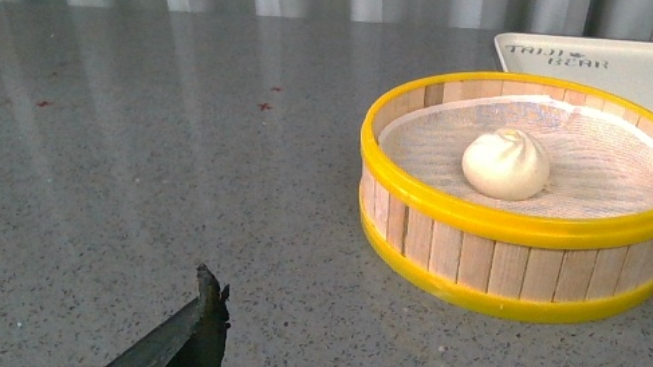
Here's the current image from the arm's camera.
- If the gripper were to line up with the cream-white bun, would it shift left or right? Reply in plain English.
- right
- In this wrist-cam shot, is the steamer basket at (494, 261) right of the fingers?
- yes
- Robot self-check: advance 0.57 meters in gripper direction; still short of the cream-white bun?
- no
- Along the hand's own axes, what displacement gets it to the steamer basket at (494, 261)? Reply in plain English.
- It's 0.043 meters right, 0.102 meters down and 0.150 meters forward.
